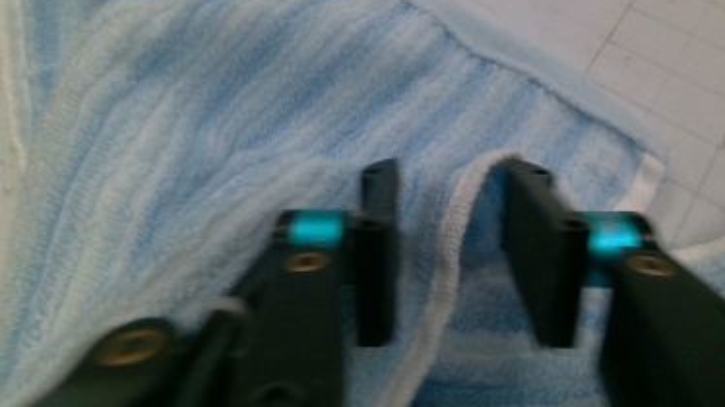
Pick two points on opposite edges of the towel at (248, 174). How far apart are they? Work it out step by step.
Actual size ≈ 18.7 cm
Endpoints: (24, 174), (661, 174)
Size in the image = 661 − 24 = 637 px
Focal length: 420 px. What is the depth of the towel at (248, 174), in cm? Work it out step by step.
Depth = focal length × actual size ÷ size in the image = 420 × 18.7 ÷ 637 = 12.3 cm
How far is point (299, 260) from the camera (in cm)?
7.2
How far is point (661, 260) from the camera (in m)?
0.069
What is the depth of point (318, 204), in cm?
10.4
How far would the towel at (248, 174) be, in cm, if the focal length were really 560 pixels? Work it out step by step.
Depth = focal length × actual size ÷ size in the image = 560 × 18.7 ÷ 637 = 16.4 cm
